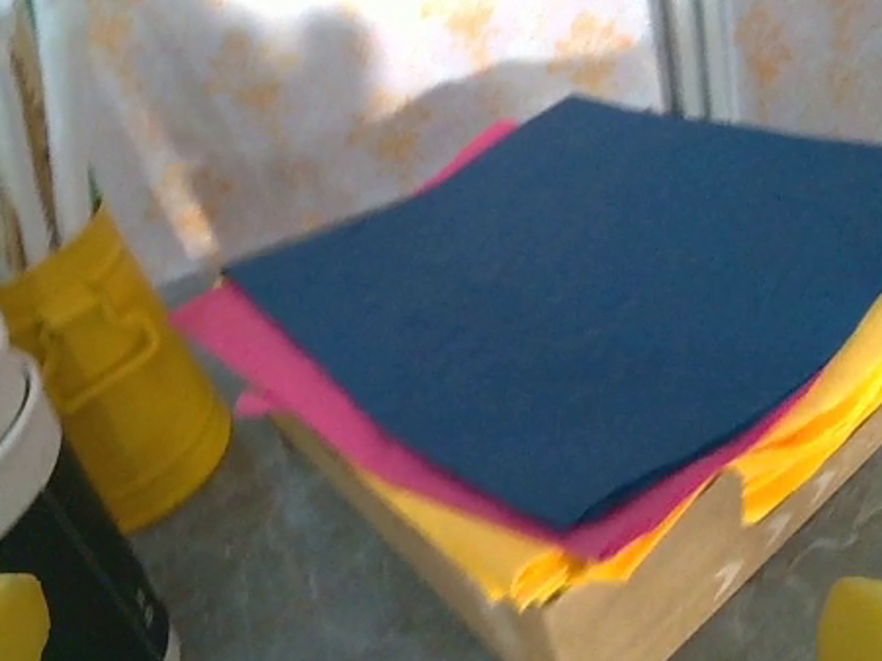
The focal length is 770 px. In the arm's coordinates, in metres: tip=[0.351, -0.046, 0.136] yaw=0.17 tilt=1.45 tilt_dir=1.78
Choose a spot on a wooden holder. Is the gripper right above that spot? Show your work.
Wooden holder: pixel (640, 624)
Spot straight below the gripper: below the picture
Gap right in the picture ≈ 0.025 m
Gap up in the picture ≈ 0.059 m
Picture right, in the arm's axes = (cos(yaw), sin(yaw)) = (cos(0.17), sin(0.17)) = (0.986, 0.169)
Picture up, in the arm's axes = (-sin(yaw), cos(yaw)) = (-0.169, 0.986)
Move = gap right × picture right + gap up × picture up = 0.025 × (0.986, 0.169) + 0.059 × (-0.169, 0.986) = (0.015, 0.062) m
New position = tip + move = (0.351, -0.046) + (0.015, 0.062) = (0.366, 0.016) m
Length of the move = √(0.015² + 0.062²) = 0.064 m
Lined up (within 0.02 m)? 0.064 ≥ 0.02, so no
